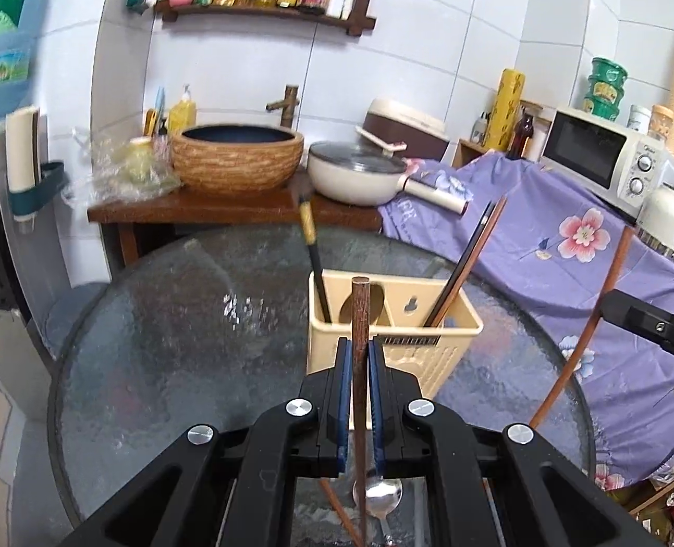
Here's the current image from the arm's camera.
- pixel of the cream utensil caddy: (430, 356)
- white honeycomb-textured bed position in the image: No white honeycomb-textured bed visible
